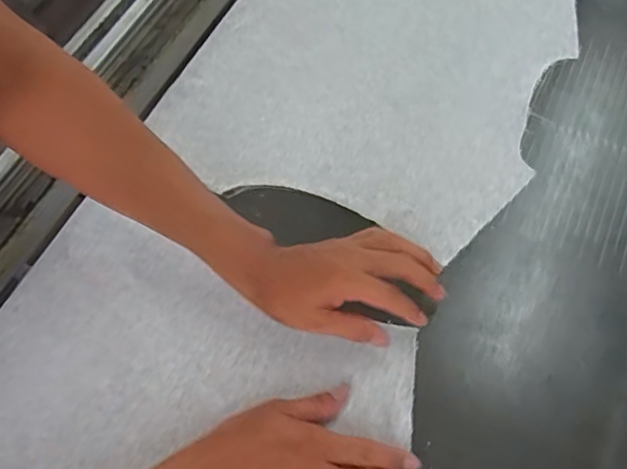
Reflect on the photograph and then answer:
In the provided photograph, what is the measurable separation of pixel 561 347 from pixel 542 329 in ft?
0.074

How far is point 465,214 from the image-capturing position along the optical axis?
21.71 inches

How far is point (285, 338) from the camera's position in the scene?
1.721ft

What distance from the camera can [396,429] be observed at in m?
0.481

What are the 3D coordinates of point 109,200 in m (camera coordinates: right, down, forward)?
(-0.161, -0.028, 0.477)

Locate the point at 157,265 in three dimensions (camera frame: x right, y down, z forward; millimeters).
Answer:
(-146, 28, 569)

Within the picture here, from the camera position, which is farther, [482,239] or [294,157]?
[294,157]

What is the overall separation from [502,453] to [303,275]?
22.3cm

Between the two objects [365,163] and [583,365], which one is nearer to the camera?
[583,365]

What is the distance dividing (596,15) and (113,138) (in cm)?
58.1

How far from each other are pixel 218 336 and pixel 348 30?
0.381 metres

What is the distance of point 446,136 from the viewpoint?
0.584 m

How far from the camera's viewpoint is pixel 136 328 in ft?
1.796

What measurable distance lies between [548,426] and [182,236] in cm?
34.7

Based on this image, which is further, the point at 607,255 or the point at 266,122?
the point at 266,122

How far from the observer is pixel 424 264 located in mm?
488

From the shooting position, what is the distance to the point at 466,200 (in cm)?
55.4

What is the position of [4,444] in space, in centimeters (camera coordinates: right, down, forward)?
(-25.2, 17.2, 51.6)

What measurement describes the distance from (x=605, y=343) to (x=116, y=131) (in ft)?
1.495

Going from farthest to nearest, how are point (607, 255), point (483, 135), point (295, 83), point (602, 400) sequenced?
point (295, 83)
point (483, 135)
point (607, 255)
point (602, 400)

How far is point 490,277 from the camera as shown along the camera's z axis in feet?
1.706

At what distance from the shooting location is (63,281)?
0.576 meters

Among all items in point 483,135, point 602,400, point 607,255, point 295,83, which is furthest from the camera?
point 295,83
